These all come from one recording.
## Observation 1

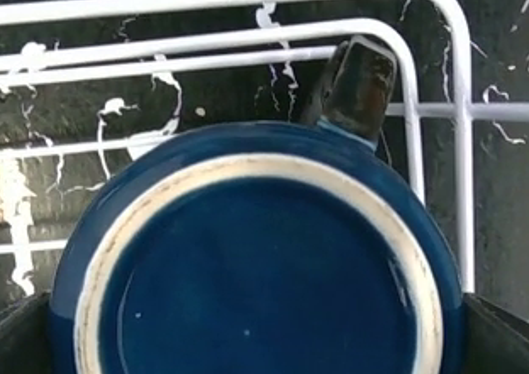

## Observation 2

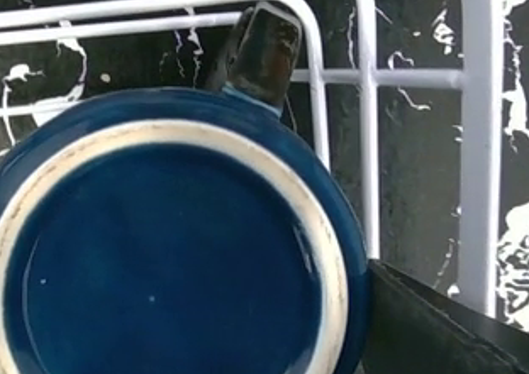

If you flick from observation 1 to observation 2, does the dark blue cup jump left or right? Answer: Left
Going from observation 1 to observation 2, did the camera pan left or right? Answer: Right
